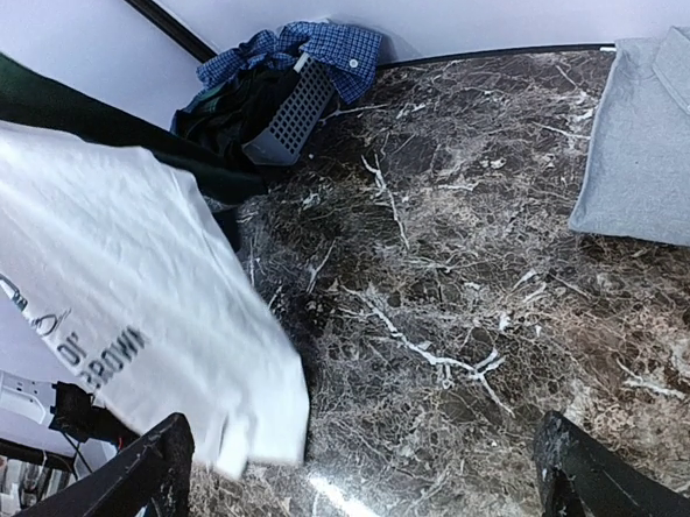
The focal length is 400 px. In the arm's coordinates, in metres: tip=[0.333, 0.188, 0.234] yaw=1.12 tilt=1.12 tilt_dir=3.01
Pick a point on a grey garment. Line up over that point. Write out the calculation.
Grey garment: at (664, 182)
Going straight down, the gripper lands at: (531, 447)
Offset right in the image ≈ 0.143 m
Offset up in the image ≈ 0.146 m
Image right, in the arm's axes = (cos(yaw), sin(yaw)) = (cos(1.12), sin(1.12)) = (0.436, 0.900)
Image up, in the arm's axes = (-sin(yaw), cos(yaw)) = (-0.900, 0.436)
Move = offset right * image right + offset up * image up = 0.143 * (0.436, 0.900) + 0.146 * (-0.900, 0.436) = (-0.069, 0.192) m
Goal = tip + move = (0.333, 0.188) + (-0.069, 0.192) = (0.264, 0.380) m
Length of the move = sqrt((-0.069)^2 + 0.192^2) = 0.204 m
Already lined up (within 0.02 m)? 0.204 >= 0.02, so no
